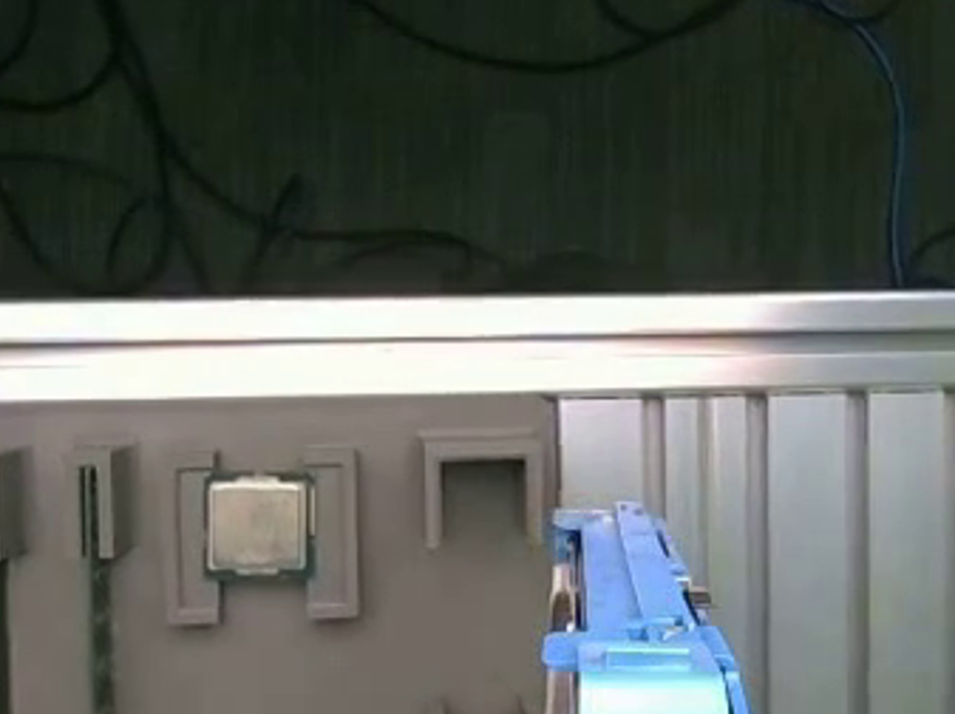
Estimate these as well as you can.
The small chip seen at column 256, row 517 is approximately 3 cm in width.
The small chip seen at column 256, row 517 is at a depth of 38 cm.
